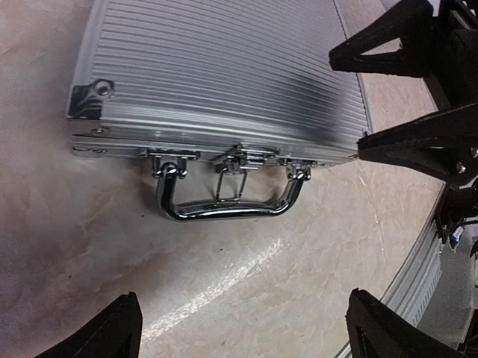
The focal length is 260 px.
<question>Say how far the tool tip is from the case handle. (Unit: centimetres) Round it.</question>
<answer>9cm</answer>
